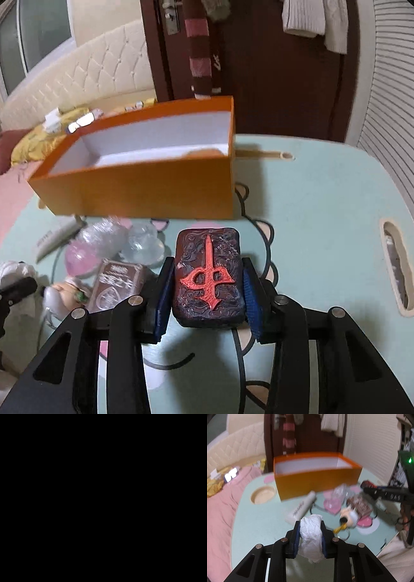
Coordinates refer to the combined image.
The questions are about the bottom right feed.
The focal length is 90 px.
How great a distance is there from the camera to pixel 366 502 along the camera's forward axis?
16.7cm

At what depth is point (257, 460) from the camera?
0.644 m

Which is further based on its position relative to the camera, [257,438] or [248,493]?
[257,438]

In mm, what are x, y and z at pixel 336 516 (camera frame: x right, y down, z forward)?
(53, 37, 164)

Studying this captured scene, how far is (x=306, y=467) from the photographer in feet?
0.930

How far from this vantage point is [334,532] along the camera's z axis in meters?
0.136

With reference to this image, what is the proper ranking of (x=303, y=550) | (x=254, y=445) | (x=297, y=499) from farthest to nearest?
1. (x=254, y=445)
2. (x=297, y=499)
3. (x=303, y=550)

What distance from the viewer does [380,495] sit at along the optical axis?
0.415 ft

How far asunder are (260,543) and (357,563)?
14.5 cm

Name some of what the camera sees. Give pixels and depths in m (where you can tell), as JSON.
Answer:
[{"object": "brown wrapped packet", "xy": [361, 505], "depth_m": 0.160}, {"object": "mint-green table", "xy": [257, 522], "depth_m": 0.145}, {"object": "crumpled white tissue", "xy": [311, 536], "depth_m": 0.085}, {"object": "pink bed", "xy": [217, 512]}, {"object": "open orange box", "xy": [317, 480], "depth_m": 0.182}, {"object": "white tube", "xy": [301, 508], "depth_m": 0.159}]

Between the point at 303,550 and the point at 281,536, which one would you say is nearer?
the point at 303,550

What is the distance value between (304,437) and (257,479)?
0.634 metres

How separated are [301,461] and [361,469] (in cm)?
19.0

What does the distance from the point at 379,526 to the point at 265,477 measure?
0.376m

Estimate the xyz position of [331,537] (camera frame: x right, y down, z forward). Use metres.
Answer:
(0.021, 0.039, 0.077)

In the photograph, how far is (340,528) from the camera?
13.5 centimetres

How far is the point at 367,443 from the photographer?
497 mm

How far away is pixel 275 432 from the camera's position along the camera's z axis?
0.550m
